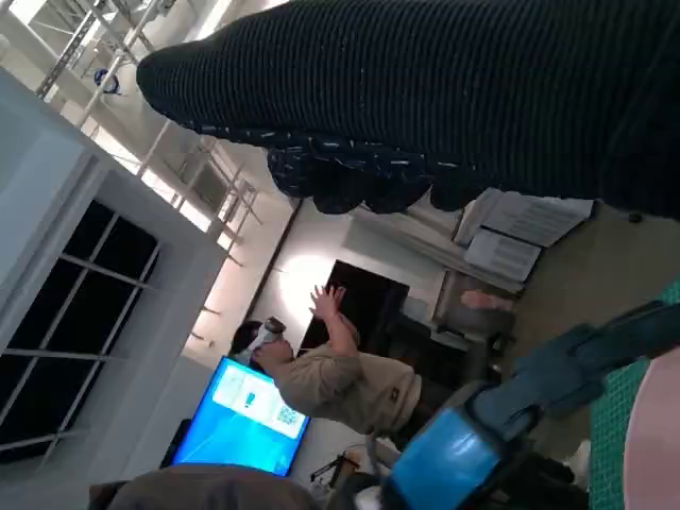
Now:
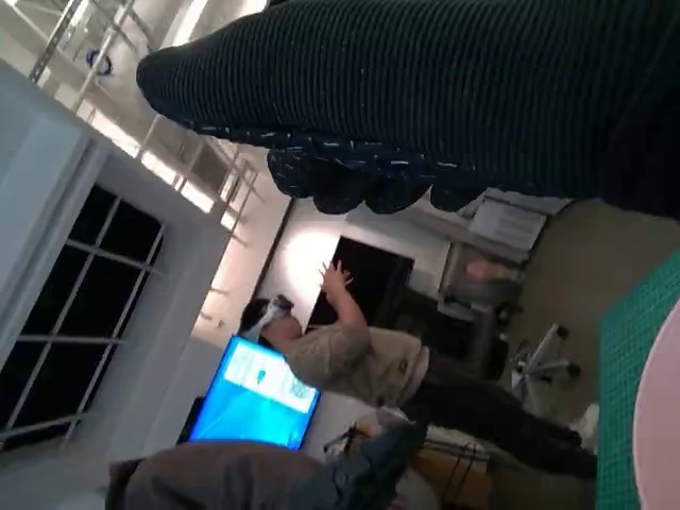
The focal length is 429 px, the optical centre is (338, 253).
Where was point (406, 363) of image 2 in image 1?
[398, 391]
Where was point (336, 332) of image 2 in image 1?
[327, 357]
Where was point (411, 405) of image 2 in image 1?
[402, 435]
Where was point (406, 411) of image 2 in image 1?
[396, 442]
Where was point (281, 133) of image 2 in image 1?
on the gripper
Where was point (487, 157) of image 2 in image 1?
on the gripper
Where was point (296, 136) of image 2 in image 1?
on the gripper
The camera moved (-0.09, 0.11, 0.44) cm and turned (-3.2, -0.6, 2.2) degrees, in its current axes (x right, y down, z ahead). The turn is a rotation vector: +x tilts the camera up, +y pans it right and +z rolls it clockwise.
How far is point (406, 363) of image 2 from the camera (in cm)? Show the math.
Match in image 1: (398, 391)
Lens distortion: small
With the camera's turn undone = (398, 391) rotated by (3.2, 0.6, -2.2) degrees = (406, 363)
Disparity in x = 406 - 406 = 0 px, too small to triangulate
Estimated depth ~ 143.7 cm
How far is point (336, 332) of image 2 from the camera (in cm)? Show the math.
Match in image 1: (327, 357)
Lens distortion: small
With the camera's turn undone = (327, 357) rotated by (3.2, 0.6, -2.2) degrees = (335, 332)
Disparity in x = 335 - 336 = -1 px, too small to triangulate
Estimated depth ~ 141.9 cm
